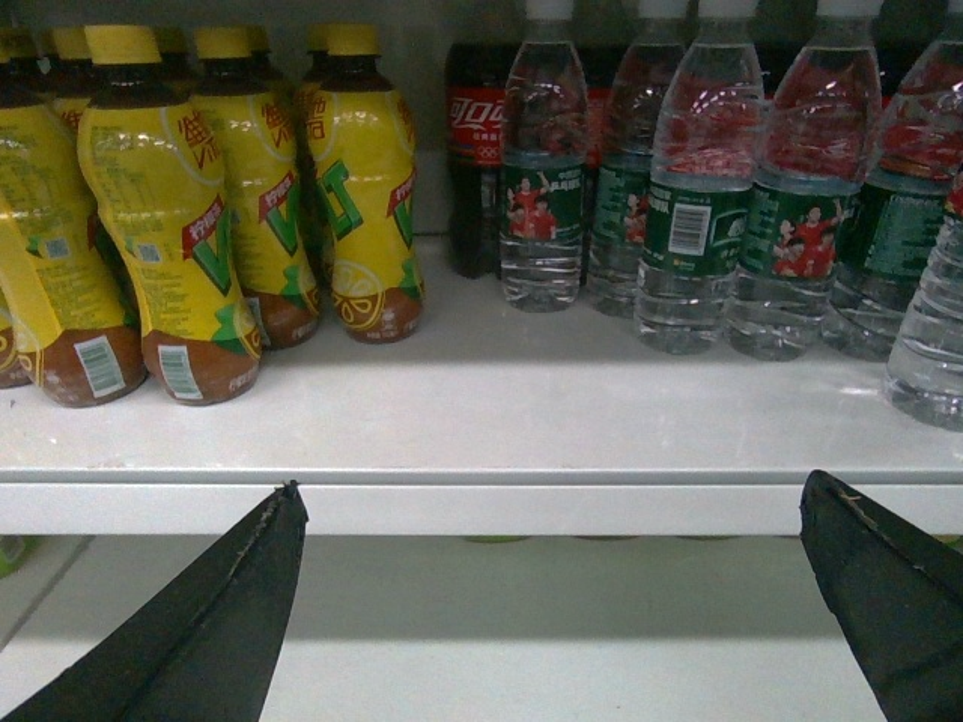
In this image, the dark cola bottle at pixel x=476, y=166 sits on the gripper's left.
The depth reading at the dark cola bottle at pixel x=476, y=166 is 484 millimetres.
